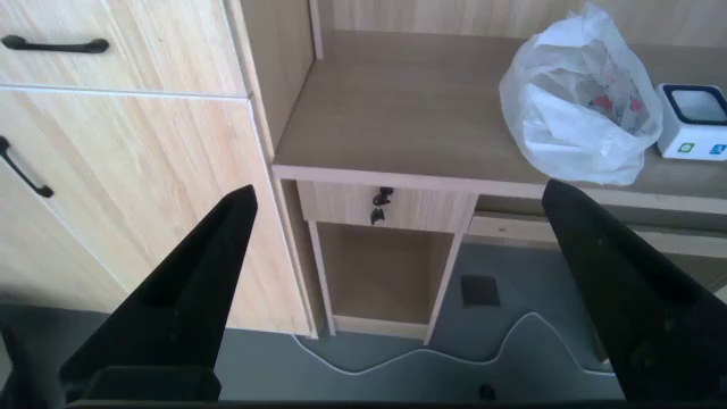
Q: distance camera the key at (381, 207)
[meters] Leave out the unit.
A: 0.561
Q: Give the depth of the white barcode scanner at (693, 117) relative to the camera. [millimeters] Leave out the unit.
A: 509
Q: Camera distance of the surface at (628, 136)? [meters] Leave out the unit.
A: 0.450
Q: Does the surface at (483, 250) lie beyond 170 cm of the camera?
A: no
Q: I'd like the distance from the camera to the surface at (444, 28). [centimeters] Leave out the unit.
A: 73.2
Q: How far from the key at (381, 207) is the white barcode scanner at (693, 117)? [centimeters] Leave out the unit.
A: 44.1
